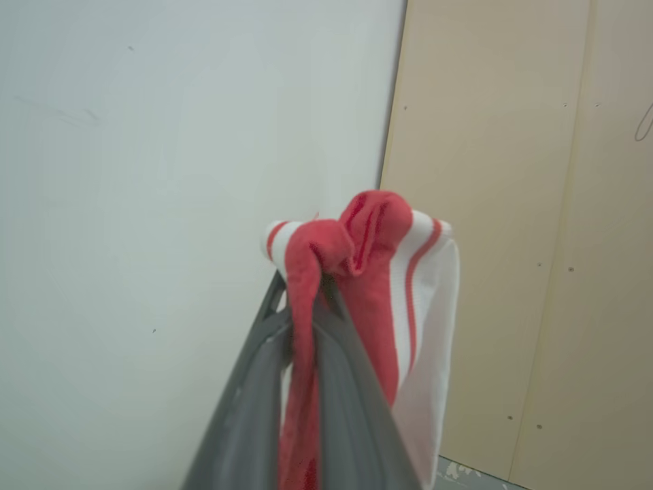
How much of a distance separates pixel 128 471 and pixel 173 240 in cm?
39.8

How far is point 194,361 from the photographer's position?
1.961 ft

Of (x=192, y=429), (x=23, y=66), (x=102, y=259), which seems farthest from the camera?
(x=192, y=429)

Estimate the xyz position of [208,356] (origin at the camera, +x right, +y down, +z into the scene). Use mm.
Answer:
(-234, 222, 630)

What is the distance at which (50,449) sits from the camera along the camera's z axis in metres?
0.391

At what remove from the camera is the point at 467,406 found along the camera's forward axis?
0.726 m

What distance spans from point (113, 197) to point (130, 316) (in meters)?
0.183

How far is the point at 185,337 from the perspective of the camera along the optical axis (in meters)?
0.574

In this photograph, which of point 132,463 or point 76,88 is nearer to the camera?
point 76,88

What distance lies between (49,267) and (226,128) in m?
0.330

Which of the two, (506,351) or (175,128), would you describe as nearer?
(175,128)

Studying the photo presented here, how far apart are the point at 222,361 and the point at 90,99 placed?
51.2 cm

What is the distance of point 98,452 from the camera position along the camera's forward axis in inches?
17.79

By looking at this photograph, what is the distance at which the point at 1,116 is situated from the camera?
12.22 inches

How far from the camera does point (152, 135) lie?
44.6 cm

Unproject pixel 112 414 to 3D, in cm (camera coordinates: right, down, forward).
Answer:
(-33.1, 26.3, 46.8)

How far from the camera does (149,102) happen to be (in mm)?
426
